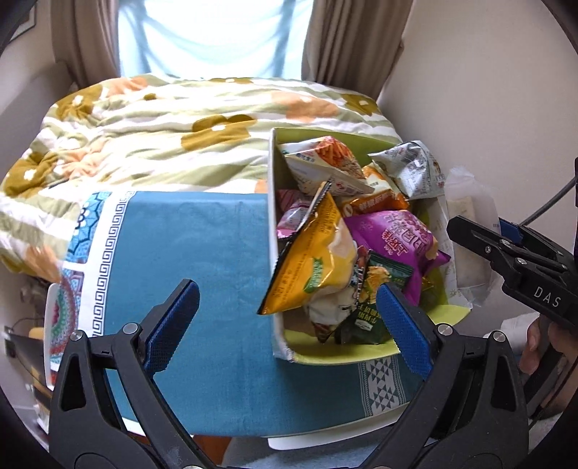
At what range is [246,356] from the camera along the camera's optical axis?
24.1 cm

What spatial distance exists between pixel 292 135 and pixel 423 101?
36.91 inches

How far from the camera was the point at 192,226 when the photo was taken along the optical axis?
330 millimetres

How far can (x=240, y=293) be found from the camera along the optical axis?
0.29 metres

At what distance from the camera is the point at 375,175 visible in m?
0.28

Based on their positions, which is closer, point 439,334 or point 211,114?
point 439,334

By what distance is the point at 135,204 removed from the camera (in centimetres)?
33.2

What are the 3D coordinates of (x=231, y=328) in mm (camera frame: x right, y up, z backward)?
(-75, -140, -258)

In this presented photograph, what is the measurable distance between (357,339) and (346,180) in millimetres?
178

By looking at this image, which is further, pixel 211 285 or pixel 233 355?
pixel 211 285

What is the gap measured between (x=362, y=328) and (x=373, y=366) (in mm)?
117

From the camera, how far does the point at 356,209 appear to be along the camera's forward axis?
26.9 cm

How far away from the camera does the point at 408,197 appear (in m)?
0.25

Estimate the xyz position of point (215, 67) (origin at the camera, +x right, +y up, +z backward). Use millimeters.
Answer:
(-444, 936, -1068)

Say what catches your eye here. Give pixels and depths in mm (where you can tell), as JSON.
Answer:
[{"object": "flowered quilt", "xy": [163, 134], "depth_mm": 685}, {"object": "yellow bag", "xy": [318, 260], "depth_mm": 171}, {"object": "blue patterned cloth", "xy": [202, 274], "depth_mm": 291}, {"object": "open box", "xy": [272, 231]}, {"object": "purple bag", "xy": [394, 231], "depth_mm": 227}, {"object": "dark green cracker packet", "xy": [371, 308]}]

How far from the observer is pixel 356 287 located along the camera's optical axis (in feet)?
0.59

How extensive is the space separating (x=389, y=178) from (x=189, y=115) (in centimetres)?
76.6

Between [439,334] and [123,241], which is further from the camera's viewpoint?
[123,241]
